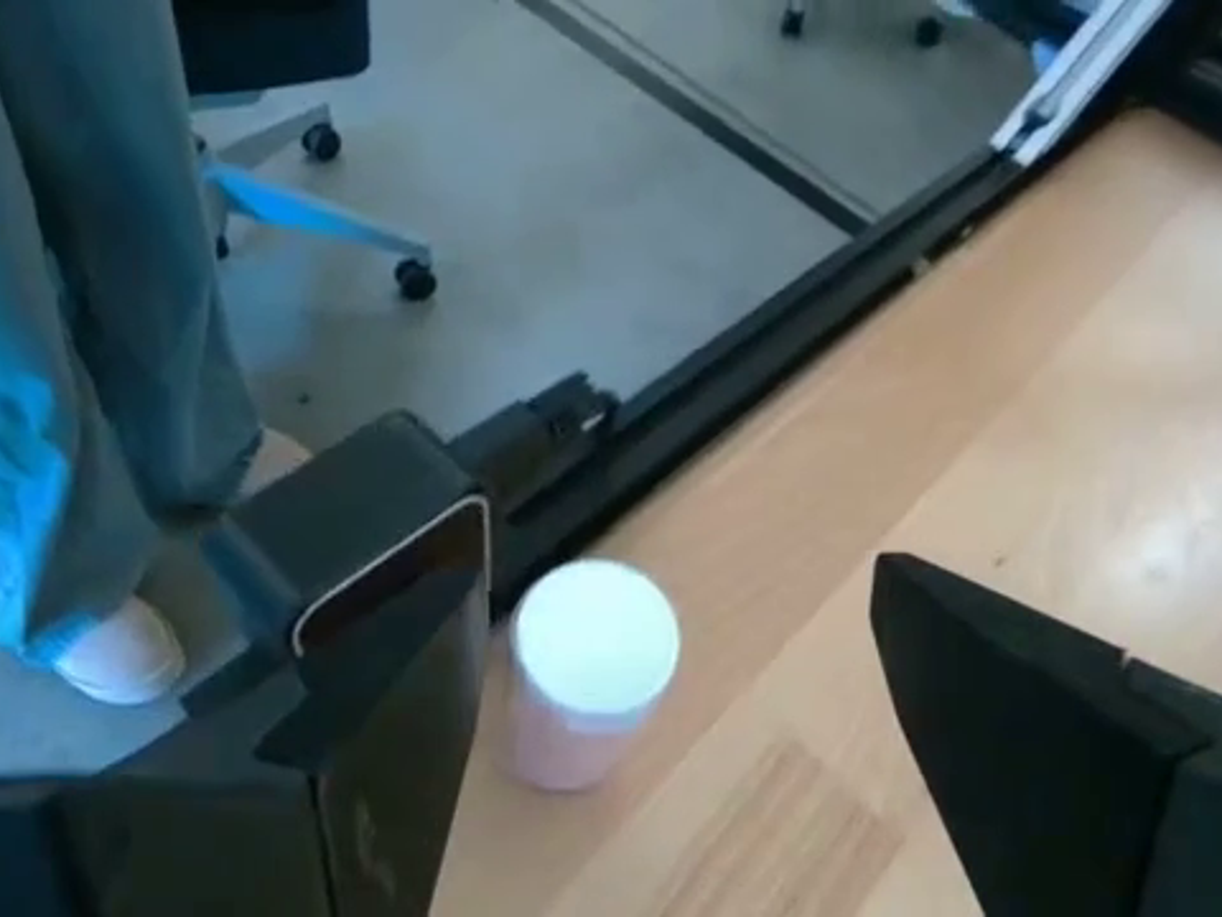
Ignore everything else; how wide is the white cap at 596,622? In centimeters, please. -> 2.6 centimeters
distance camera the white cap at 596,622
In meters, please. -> 0.132 meters
